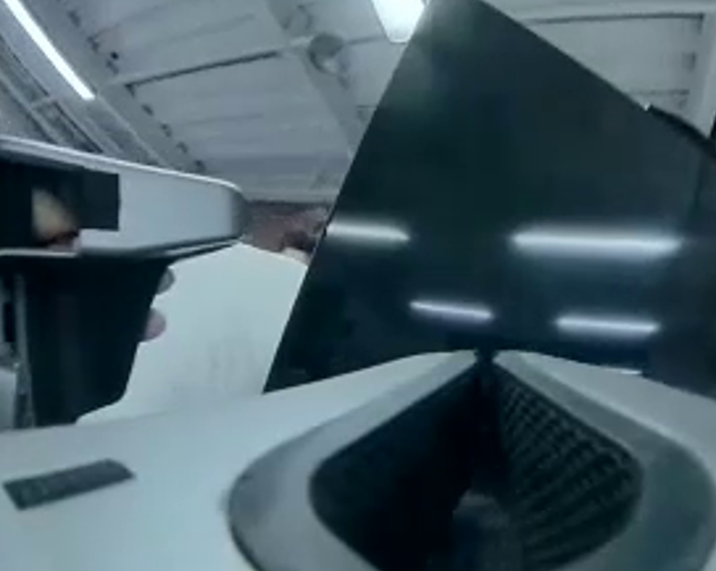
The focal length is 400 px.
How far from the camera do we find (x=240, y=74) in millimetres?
2325

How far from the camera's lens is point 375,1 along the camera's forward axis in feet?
3.90

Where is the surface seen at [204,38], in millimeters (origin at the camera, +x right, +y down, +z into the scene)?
(-1029, -1408, 2155)

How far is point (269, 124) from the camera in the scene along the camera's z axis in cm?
271.2

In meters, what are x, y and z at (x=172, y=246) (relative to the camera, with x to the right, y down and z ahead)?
(-0.068, -0.012, 0.148)

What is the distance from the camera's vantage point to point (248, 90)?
8.011ft

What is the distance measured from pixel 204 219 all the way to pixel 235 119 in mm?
3012

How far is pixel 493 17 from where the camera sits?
377mm

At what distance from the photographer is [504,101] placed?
14.28 inches

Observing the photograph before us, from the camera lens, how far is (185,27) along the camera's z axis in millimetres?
2121

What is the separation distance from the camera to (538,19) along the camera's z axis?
131.2cm

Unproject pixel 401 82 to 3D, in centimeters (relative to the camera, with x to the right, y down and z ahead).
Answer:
(3.3, -18.3, 33.3)

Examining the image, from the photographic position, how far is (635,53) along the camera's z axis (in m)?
1.28
